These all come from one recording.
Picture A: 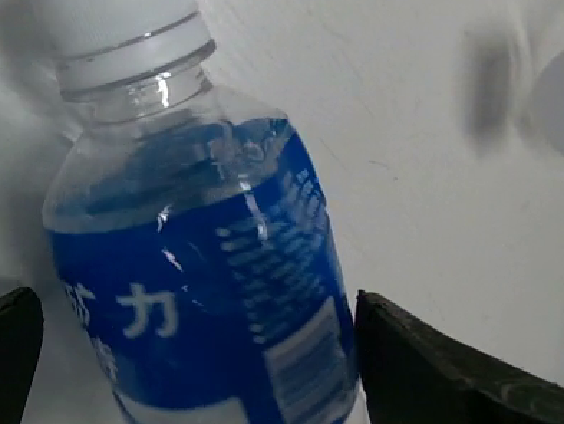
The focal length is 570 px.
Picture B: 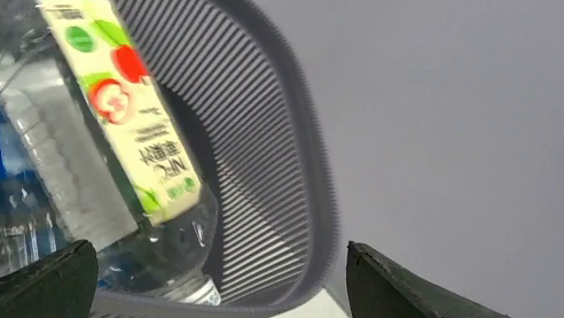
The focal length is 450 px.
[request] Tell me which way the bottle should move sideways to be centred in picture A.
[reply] right
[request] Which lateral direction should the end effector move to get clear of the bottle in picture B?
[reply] right
